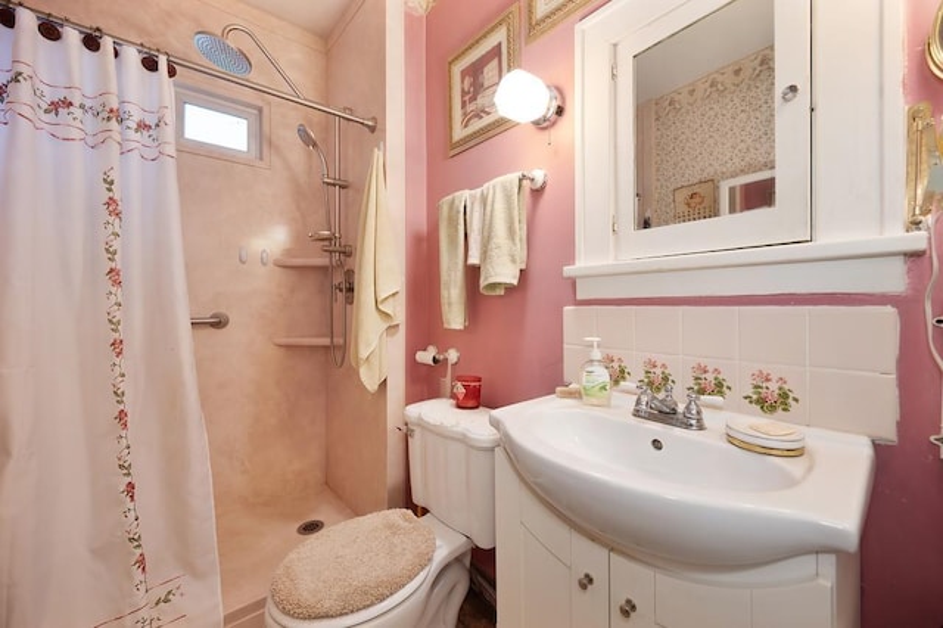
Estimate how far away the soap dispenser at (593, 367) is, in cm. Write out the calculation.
Endpoints: (595, 337), (595, 405)
Actual size ≈ 16.8 cm
Size in pixels = 405 - 337 = 68 px
Focal length ≈ 360 px
Depth = focal length × actual size / size in pixels = 360 × 16.8 / 68 = 88.9 cm
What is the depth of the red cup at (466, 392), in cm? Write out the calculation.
Endpoints: (466, 375), (466, 409)
Actual size ≈ 11.8 cm
Size in pixels = 409 - 375 = 34 px
Depth = focal length × actual size / size in pixels = 360 × 11.8 / 34 = 124.9 cm
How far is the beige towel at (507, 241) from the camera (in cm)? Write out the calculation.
Endpoints: (506, 174), (502, 294)
Actual size ≈ 37.3 cm
Size in pixels = √((506 - 502)² + (294 - 174)²) = 120 px
Depth = focal length × actual size / size in pixels = 360 × 37.3 / 120 = 111.9 cm
